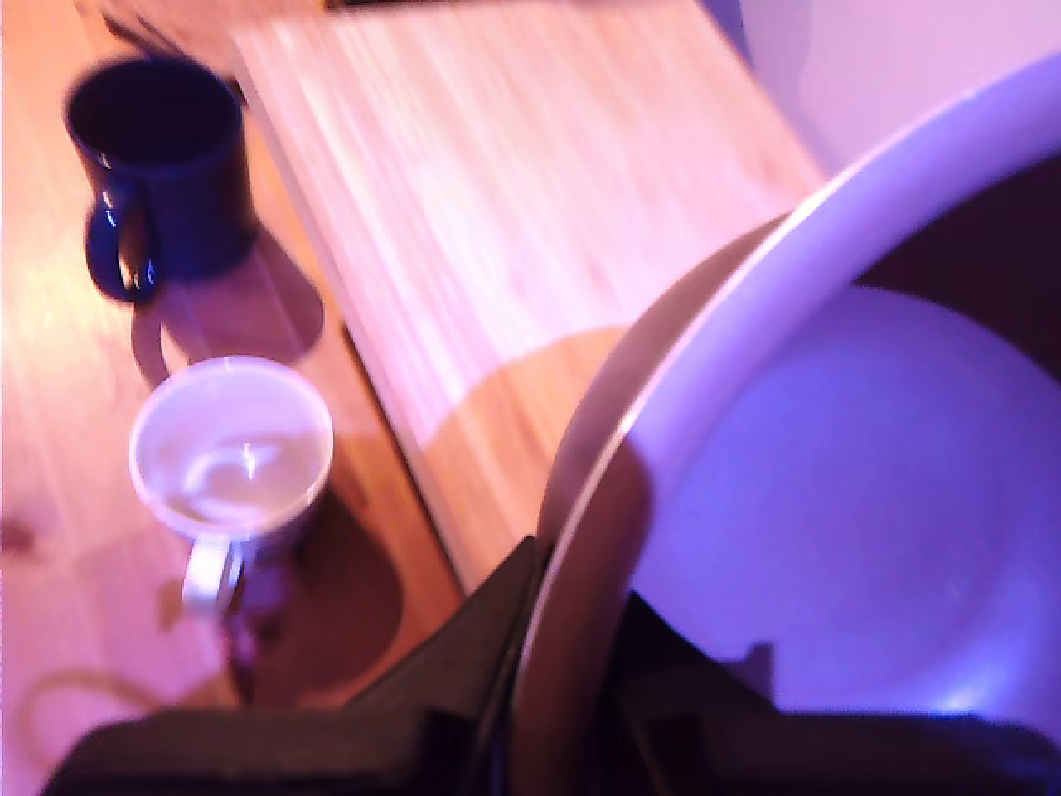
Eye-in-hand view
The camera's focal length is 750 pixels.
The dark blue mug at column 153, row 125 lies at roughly 42.1 cm from the camera.
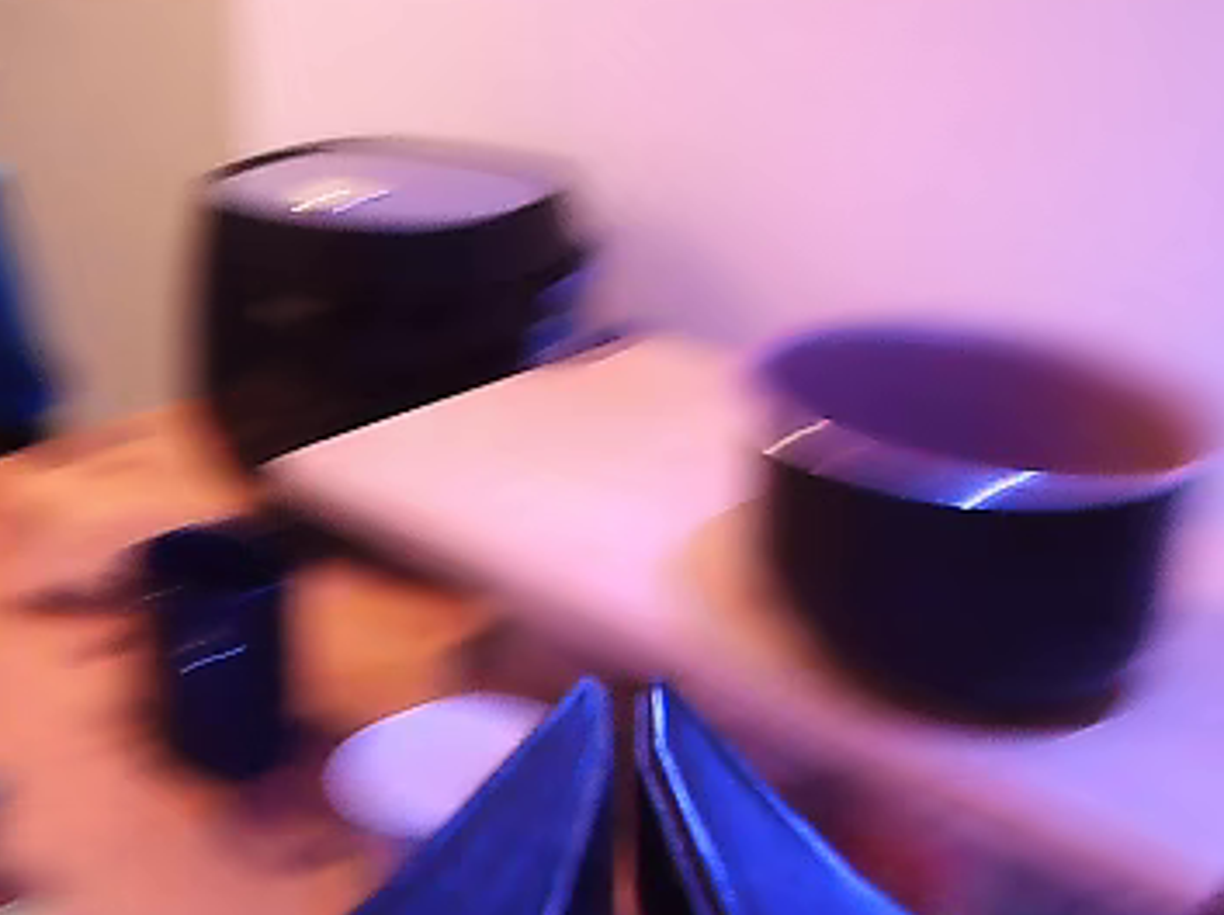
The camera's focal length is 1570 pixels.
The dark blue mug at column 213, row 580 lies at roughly 77.3 cm from the camera.
